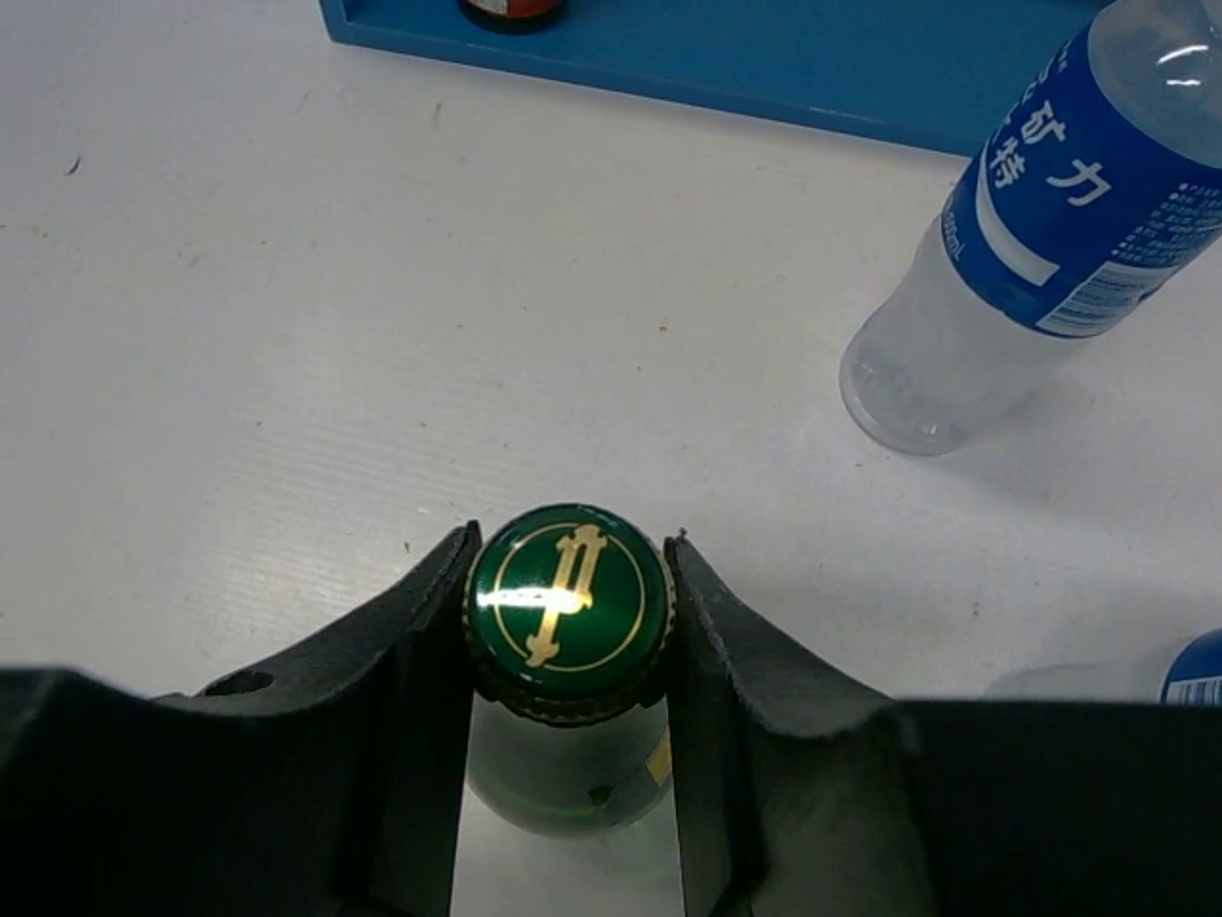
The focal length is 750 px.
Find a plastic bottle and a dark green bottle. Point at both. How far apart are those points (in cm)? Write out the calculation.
Plastic bottle: at (1089, 199), depth ≈ 18.7 cm
Dark green bottle: at (569, 593), depth ≈ 11.2 cm
Offset across the image ≈ 15.4 cm
Depth offset = 18.7 - 11.2 = 7.5 cm
Distance = sqrt(offset across the image^2 + depth offset^2) = sqrt(15.4^2 + 7.5^2) = 17.1 cm
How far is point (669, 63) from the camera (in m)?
0.375
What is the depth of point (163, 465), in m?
0.285
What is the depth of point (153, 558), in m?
0.271
